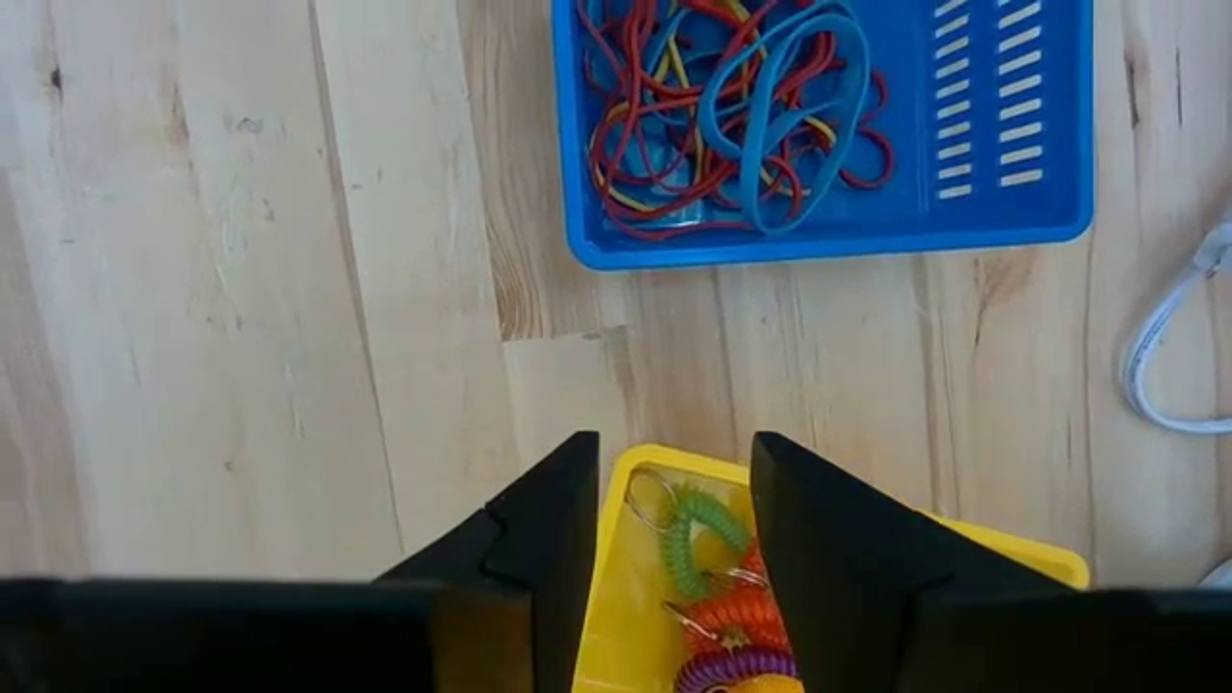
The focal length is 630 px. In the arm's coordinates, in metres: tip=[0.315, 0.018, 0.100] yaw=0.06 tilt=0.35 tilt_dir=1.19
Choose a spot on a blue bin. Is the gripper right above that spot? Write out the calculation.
Blue bin: at (986, 122)
Where the gripper would land: (598, 389)
Error right in the picture ~ 0.125 m
Error up in the picture ~ 0.091 m
Picture right, in the arm's axes = (cos(yaw), sin(yaw)) = (cos(0.06), sin(0.06)) = (0.998, 0.060)
Picture up, in the arm's axes = (-sin(yaw), cos(yaw)) = (-0.060, 0.998)
Move = error right * picture right + error up * picture up = 0.125 * (0.998, 0.060) + 0.091 * (-0.060, 0.998) = (0.119, 0.098) m
Goal = tip + move = (0.315, 0.018) + (0.119, 0.098) = (0.434, 0.116) m
Distance to move = sqrt(0.119**2 + 0.098**2) = 0.154 m
Lined up (within 0.02 m)? 0.154 >= 0.02, so no
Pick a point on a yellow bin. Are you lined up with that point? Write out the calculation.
Yellow bin: at (630, 657)
Where the gripper would land: (598, 389)
Error right in the picture ~ 0.011 m
Error up in the picture ~ -0.099 m
Picture right, in the arm's axes = (cos(yaw), sin(yaw)) = (cos(0.06), sin(0.06)) = (0.998, 0.060)
Picture up, in the arm's axes = (-sin(yaw), cos(yaw)) = (-0.060, 0.998)
Move = error right * picture right + error up * picture up = 0.011 * (0.998, 0.060) + (-0.099) * (-0.060, 0.998) = (0.017, -0.098) m
Goal = tip + move = (0.315, 0.018) + (0.017, -0.098) = (0.332, -0.080) m
Distance to move = sqrt(0.017**2 + (-0.098)**2) = 0.099 m
Lined up (within 0.02 m)? 0.099 >= 0.02, so no
